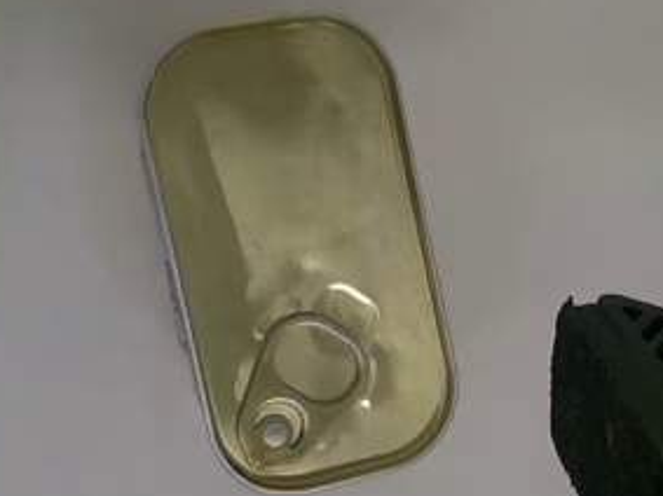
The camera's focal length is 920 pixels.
Q1. Need the smooth gold-lidded tin's length. Roughly is fine. Spell it out.
A1. ten centimetres

Q2. need width of the smooth gold-lidded tin
Roughly is fine. Spell it out.
A2. six centimetres

Q3. How much distance separates the camera from the smooth gold-lidded tin? Roughly is fine. Spell it out.
A3. twenty centimetres

